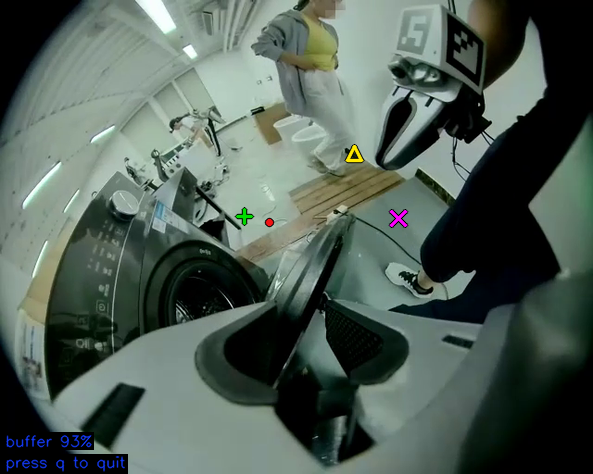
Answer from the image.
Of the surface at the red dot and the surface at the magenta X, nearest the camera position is the surface at the magenta X.
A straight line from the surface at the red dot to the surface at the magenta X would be 1.16 meters long.
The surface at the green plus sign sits 1.58 meters from the camera.
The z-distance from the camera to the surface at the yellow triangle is 1.55 meters.
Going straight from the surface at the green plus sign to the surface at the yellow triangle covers 1.57 meters.
